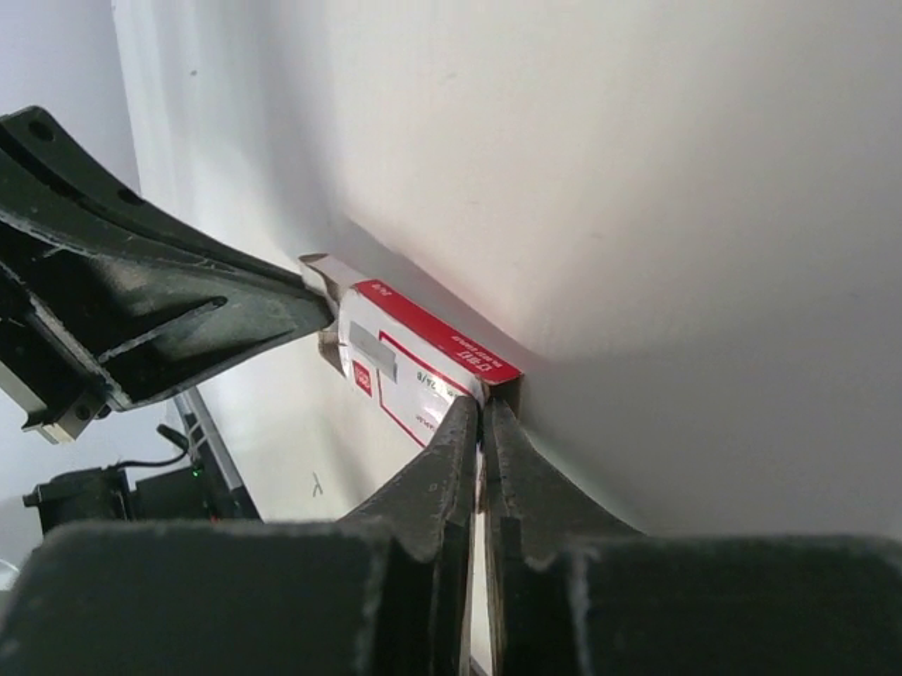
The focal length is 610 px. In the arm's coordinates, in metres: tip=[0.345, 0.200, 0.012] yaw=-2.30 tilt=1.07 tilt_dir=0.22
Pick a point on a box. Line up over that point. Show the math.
Box: at (427, 359)
Where the gripper would land: (502, 401)
Error right in the picture ~ -0.017 m
Error up in the picture ~ 0.009 m
Picture right, in the arm's axes = (cos(yaw), sin(yaw)) = (cos(-2.30), sin(-2.30)) = (-0.666, -0.746)
Picture up, in the arm's axes = (-sin(yaw), cos(yaw)) = (0.746, -0.666)
Move = error right * picture right + error up * picture up = -0.017 * (-0.666, -0.746) + 0.009 * (0.746, -0.666) = (0.018, 0.007) m
Target = tip + move = (0.345, 0.200) + (0.018, 0.007) = (0.363, 0.207) m
Length of the move = sqrt(0.018**2 + 0.007**2) = 0.019 m
Lined up already (within 0.02 m)? 0.019 < 0.02, so yes
